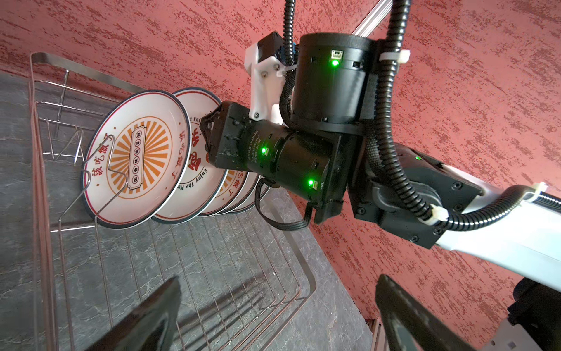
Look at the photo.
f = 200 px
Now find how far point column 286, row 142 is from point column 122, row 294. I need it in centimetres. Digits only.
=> 27.0
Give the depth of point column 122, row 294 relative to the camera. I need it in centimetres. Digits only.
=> 24.5
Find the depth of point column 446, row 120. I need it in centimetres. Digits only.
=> 56.5
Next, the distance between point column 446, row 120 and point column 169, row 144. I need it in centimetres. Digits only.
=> 70.5
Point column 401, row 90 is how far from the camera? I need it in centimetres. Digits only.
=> 62.8
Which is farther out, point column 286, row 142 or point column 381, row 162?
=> point column 286, row 142
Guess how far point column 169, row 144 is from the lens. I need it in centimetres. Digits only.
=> 26.3
